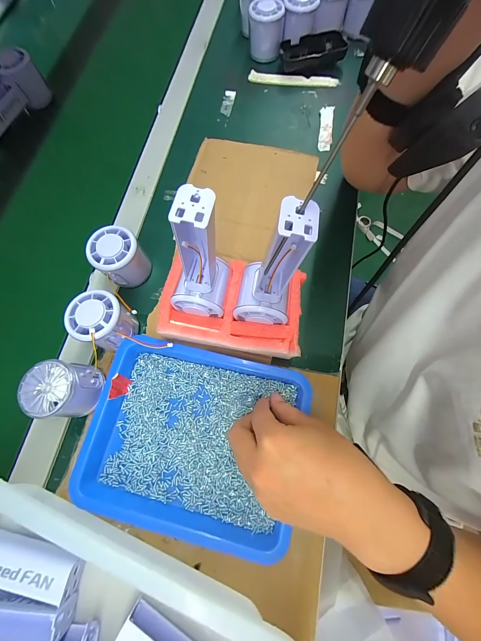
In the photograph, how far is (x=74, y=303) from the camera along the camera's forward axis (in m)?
0.272

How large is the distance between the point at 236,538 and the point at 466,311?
295mm

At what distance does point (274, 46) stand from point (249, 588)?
771mm

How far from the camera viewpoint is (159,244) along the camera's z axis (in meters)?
0.361

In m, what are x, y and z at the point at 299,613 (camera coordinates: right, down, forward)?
(0.057, 0.285, 0.249)

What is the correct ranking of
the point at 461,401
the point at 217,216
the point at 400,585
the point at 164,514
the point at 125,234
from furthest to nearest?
the point at 217,216 > the point at 125,234 > the point at 164,514 > the point at 461,401 > the point at 400,585

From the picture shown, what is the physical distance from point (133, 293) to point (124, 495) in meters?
0.228

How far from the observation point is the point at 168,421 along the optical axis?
0.936ft

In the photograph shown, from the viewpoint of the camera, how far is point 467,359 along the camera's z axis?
21.6 cm

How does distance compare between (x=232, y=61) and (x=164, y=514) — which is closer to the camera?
(x=164, y=514)

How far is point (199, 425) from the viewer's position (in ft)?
0.927

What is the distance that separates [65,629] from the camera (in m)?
0.227

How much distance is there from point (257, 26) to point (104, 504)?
67.9 cm

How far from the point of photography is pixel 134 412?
0.287 meters

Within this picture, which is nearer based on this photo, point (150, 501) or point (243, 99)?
point (150, 501)

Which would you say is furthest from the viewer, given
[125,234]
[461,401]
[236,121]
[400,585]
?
[236,121]

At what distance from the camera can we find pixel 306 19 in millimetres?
404

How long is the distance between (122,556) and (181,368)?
162 mm

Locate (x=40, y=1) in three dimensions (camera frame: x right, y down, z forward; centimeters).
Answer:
(-42.5, -67.9, 54.6)

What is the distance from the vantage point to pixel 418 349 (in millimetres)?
273

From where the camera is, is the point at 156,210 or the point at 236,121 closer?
the point at 156,210

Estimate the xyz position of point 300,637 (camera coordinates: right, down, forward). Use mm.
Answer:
(55, 287, 232)

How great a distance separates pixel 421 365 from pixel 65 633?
1.365ft
